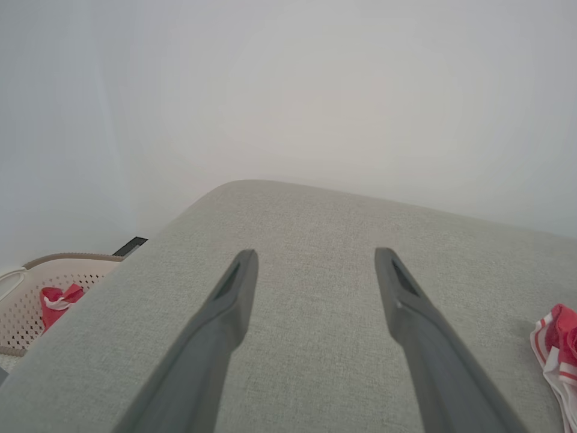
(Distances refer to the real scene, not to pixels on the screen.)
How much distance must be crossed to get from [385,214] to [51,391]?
1.278ft

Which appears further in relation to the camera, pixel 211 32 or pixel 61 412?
pixel 211 32

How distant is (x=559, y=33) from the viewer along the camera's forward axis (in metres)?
0.39

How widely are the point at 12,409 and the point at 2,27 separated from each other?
0.58 metres

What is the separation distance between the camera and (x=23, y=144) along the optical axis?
580 mm

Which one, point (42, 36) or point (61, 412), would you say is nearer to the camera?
point (61, 412)

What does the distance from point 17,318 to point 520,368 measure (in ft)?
2.75

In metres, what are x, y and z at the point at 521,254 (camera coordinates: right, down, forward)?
(0.284, 0.048, 0.329)

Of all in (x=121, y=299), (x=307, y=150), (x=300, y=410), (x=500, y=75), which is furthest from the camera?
(x=307, y=150)

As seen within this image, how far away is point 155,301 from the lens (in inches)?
12.10

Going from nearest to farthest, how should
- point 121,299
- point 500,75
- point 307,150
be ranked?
point 121,299 < point 500,75 < point 307,150

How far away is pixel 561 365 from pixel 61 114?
2.865 feet

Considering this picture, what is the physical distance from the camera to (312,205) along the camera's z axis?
1.434ft

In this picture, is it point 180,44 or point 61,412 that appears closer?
point 61,412

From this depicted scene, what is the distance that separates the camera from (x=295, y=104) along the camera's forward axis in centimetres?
57.1

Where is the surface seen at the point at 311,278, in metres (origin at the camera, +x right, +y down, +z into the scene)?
(0.025, 0.066, 0.314)

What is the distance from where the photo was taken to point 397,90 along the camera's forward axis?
499 millimetres

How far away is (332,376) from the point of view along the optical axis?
235 millimetres

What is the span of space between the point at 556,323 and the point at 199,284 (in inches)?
13.29

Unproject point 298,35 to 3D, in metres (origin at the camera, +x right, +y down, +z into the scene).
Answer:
(0.017, -0.317, 0.506)

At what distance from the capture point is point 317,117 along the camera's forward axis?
571mm

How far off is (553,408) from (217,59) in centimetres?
68.0

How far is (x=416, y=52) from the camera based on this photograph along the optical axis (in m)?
0.46
